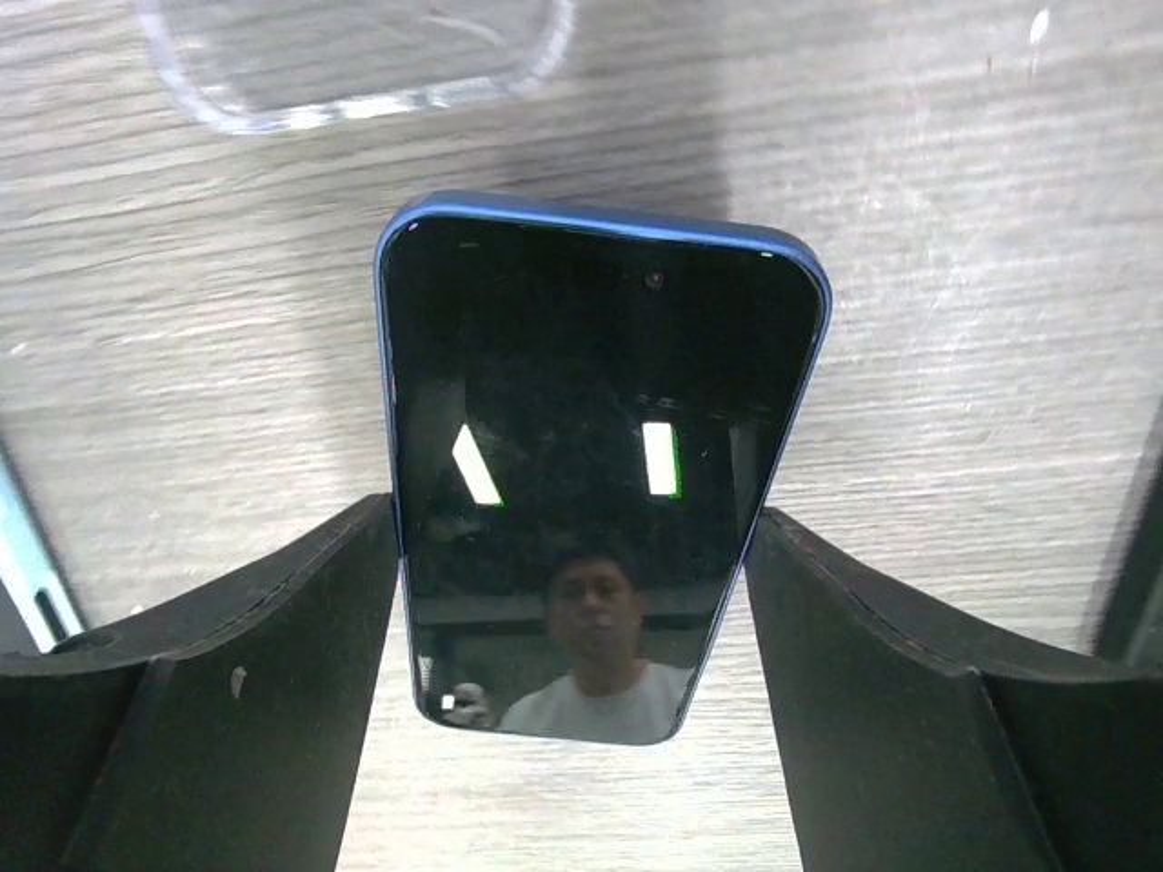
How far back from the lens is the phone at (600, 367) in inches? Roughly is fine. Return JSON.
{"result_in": 5}

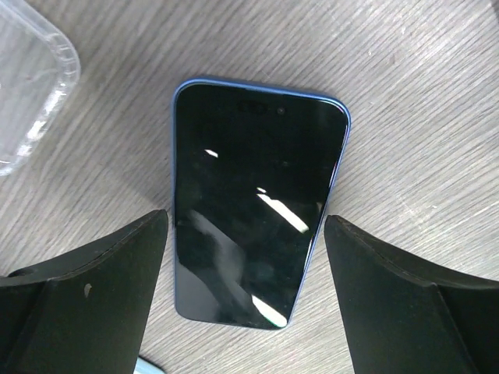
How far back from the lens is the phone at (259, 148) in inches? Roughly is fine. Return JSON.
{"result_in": 5}

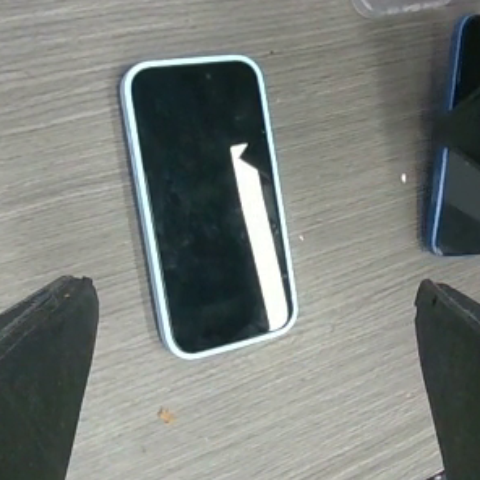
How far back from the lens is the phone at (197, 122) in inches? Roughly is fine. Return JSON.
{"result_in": 13}

